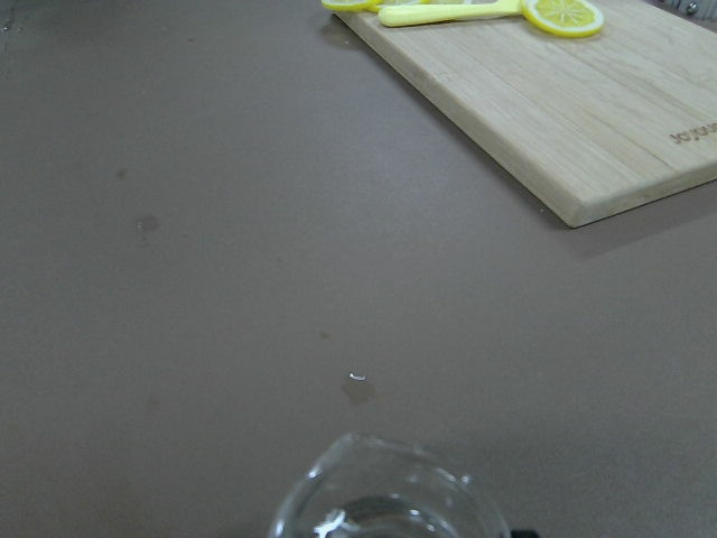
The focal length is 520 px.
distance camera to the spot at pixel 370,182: 0.295 metres
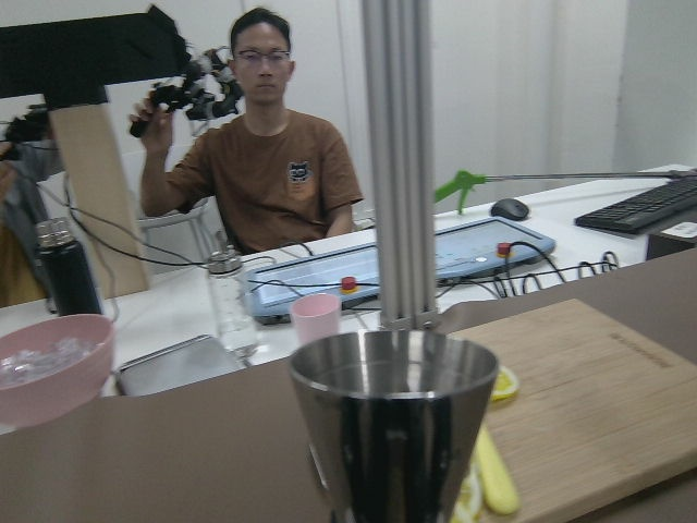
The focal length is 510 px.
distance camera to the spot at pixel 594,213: 1.173 metres
